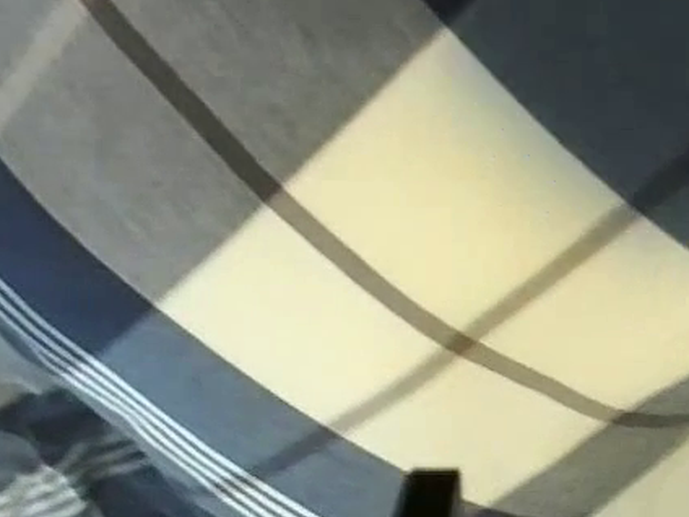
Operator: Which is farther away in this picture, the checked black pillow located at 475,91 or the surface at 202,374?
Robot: the surface at 202,374
